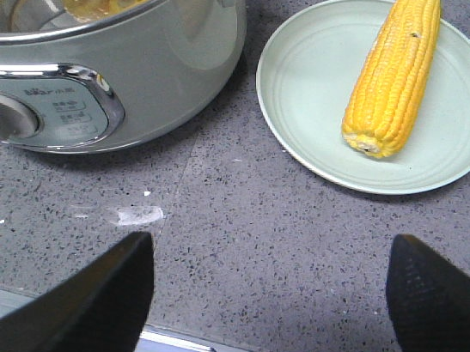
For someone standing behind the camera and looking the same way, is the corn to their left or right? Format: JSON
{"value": "right"}
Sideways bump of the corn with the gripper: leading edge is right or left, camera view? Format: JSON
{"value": "right"}
